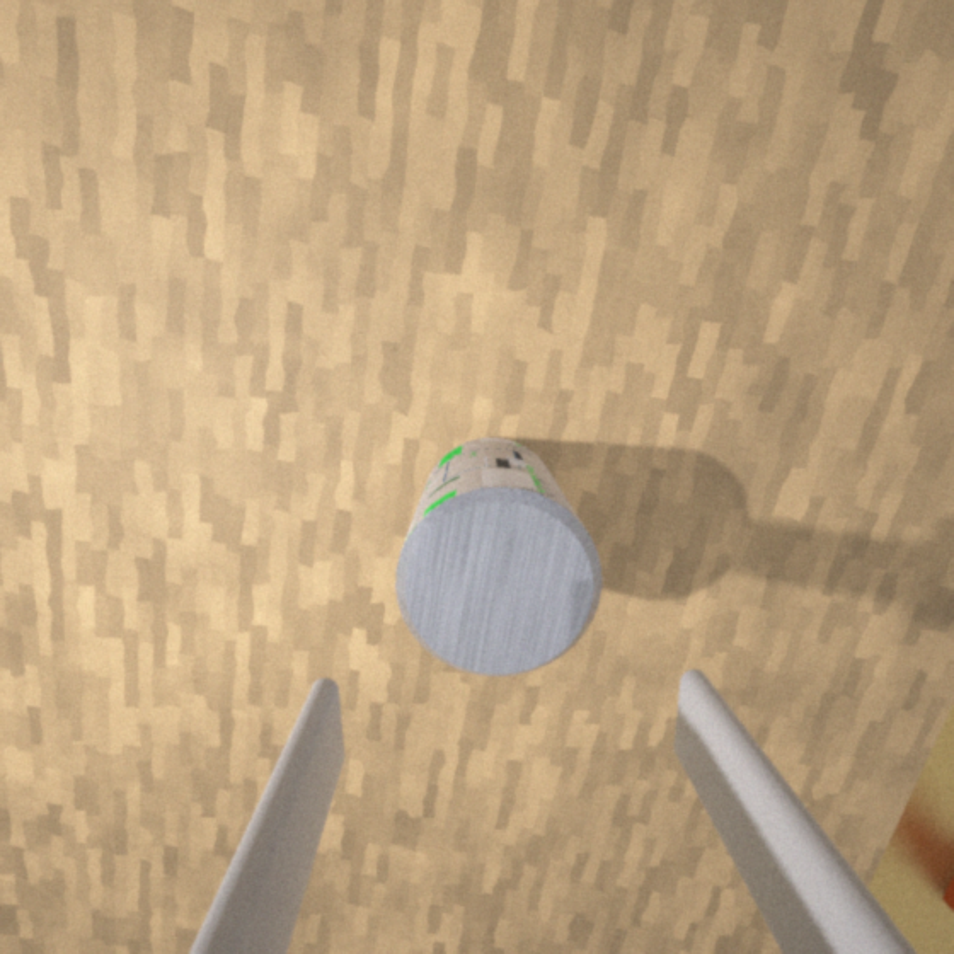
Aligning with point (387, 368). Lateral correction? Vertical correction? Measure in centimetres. left 5.0 cm and up 7.1 cm
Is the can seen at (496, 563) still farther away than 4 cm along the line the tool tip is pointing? yes
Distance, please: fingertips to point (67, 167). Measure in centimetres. 31.5 cm
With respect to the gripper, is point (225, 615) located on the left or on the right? left
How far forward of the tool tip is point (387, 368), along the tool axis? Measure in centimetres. 17.5 cm
